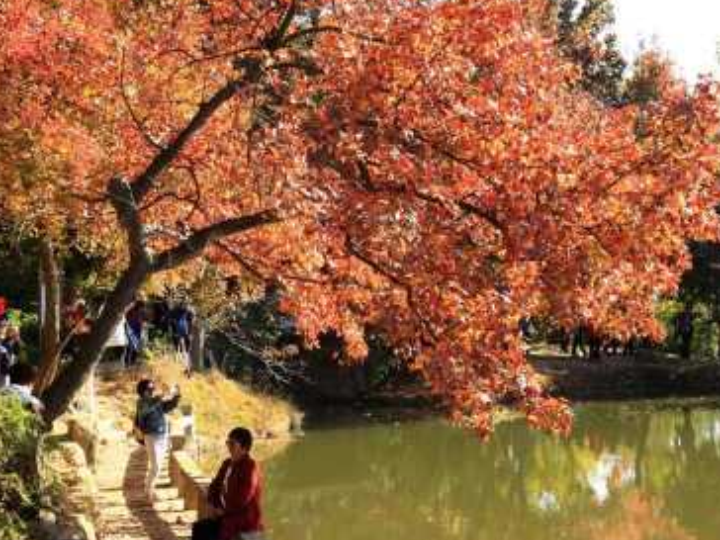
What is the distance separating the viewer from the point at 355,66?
33.2 feet

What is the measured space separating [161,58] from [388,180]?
10.7 ft

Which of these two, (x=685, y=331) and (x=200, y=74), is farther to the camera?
(x=685, y=331)

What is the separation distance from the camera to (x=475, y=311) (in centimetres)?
1006

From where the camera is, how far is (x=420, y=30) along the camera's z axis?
392 inches

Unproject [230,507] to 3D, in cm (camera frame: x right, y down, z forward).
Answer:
(-107, 196, 1002)

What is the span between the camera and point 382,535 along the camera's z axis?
55.1ft

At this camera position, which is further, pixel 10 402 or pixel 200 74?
pixel 200 74

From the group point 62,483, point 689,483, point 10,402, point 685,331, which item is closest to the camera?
point 10,402

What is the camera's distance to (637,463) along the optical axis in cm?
2366

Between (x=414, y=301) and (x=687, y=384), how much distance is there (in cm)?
2752

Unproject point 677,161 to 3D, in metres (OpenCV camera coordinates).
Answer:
(2.62, -0.90, 10.17)

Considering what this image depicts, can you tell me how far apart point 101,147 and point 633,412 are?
71.8 ft

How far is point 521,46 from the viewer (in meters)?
10.3

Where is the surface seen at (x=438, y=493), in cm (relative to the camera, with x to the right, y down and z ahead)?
(129, 372, 2034)

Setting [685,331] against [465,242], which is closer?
[465,242]

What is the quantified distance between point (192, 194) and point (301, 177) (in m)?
3.00

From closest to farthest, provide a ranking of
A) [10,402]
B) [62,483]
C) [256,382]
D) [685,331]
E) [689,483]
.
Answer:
[10,402], [62,483], [689,483], [256,382], [685,331]

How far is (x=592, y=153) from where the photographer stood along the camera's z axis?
10132 millimetres

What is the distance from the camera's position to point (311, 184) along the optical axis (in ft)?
33.0

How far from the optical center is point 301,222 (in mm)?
10127

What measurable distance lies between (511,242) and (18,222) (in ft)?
19.5

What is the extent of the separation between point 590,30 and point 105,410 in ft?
68.2
